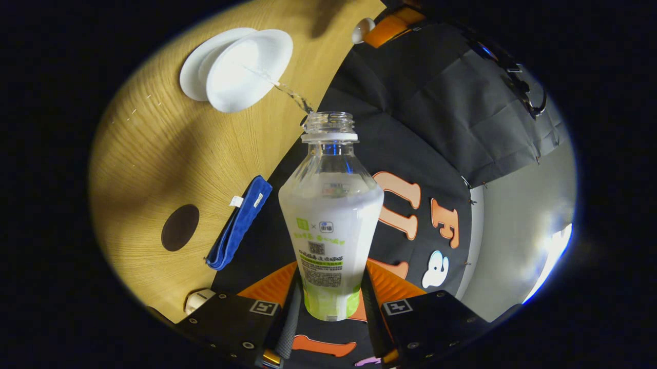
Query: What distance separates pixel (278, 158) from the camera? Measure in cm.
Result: 54.7 centimeters.
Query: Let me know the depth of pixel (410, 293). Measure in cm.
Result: 7.0 centimeters.
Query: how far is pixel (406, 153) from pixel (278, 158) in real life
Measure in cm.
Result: 59.0 centimeters.
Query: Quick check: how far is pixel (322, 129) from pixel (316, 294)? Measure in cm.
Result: 12.2 centimeters.
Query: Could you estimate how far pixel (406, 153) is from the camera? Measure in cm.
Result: 72.6 centimeters.
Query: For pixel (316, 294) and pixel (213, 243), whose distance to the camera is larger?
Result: Pixel (213, 243).
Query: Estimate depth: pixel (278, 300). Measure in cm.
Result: 6.9 centimeters.
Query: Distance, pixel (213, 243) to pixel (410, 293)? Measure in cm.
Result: 44.8 centimeters.
